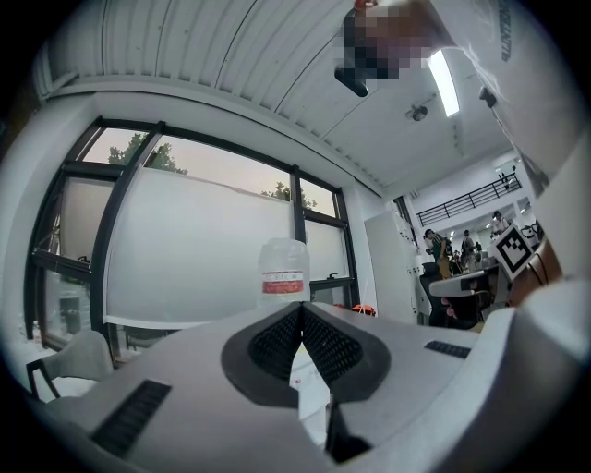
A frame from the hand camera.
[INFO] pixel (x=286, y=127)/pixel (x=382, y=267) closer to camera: Pixel (x=286, y=127)
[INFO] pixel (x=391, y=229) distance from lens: 1.5 meters
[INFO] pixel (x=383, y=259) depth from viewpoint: 1.5 meters
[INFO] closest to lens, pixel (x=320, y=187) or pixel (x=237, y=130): Pixel (x=237, y=130)
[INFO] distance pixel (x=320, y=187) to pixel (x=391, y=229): 1.2 meters
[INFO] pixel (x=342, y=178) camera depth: 2.1 meters
